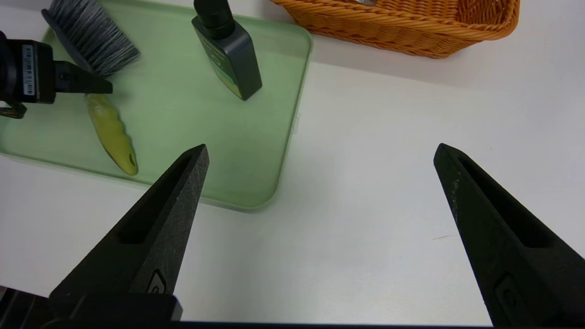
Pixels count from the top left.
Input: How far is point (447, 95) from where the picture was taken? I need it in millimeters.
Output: 395 millimeters
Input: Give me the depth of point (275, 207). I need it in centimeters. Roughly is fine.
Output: 35 centimeters
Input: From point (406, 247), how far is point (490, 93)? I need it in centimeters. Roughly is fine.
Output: 24 centimeters
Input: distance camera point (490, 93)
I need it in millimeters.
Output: 395 millimeters
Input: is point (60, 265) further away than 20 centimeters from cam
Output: yes
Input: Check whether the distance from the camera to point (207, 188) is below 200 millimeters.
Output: no
